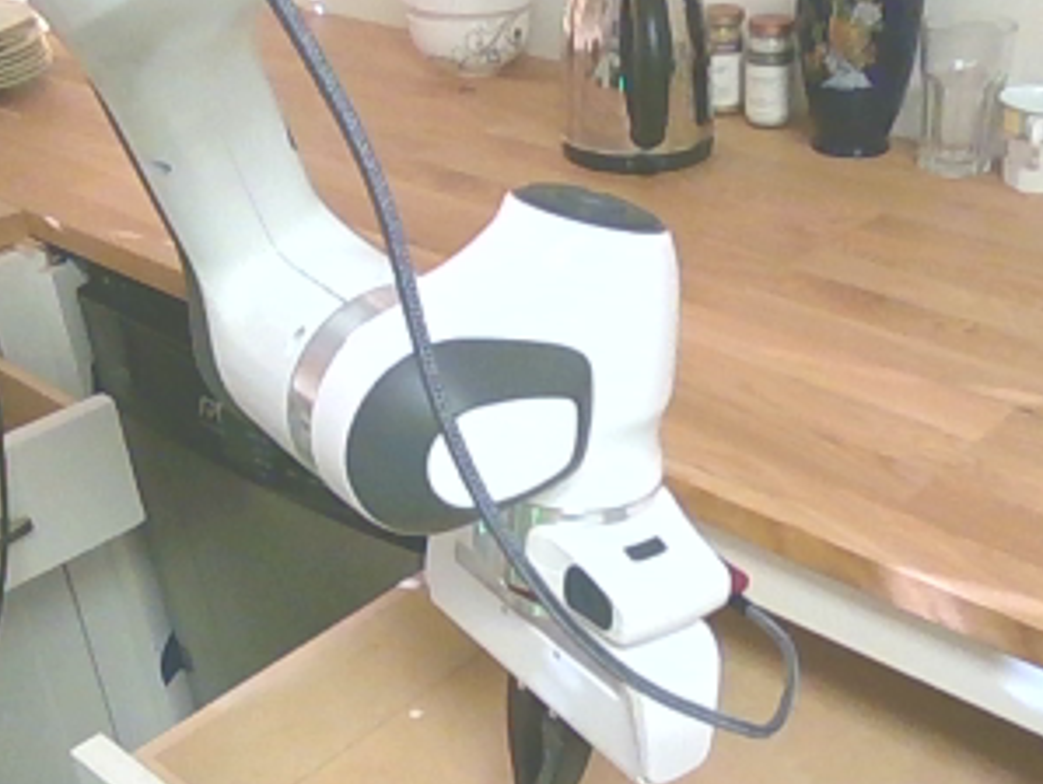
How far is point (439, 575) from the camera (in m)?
0.736
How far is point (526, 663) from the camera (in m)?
0.685
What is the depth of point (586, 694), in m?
0.649
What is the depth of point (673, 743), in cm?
61.9
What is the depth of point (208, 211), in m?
0.554
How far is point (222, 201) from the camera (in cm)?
55.5
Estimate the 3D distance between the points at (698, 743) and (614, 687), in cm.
4.6
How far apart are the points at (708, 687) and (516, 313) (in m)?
0.197
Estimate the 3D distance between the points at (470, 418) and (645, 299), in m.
0.099
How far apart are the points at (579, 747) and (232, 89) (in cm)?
36.4
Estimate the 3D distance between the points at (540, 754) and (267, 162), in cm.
32.8
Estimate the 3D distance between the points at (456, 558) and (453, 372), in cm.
21.8
